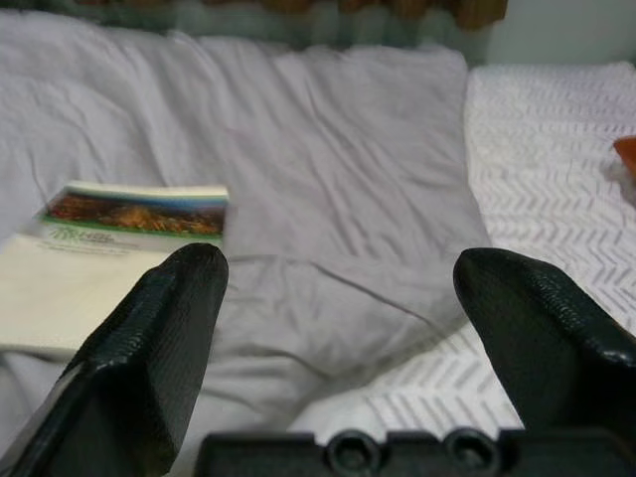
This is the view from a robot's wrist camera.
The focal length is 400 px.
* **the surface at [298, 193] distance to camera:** 0.559 m.
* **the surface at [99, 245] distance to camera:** 0.433 m.
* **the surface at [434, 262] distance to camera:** 0.450 m.
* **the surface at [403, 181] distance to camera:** 0.577 m.
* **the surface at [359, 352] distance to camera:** 0.364 m.
